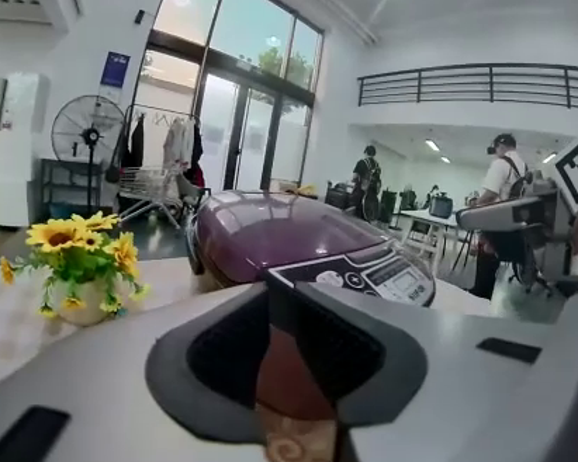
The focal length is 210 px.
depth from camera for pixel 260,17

2.72 m

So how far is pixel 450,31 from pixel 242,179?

5.59 m

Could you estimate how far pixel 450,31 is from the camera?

2.65 m

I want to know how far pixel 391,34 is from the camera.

3.61 m

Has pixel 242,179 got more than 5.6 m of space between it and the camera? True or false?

false

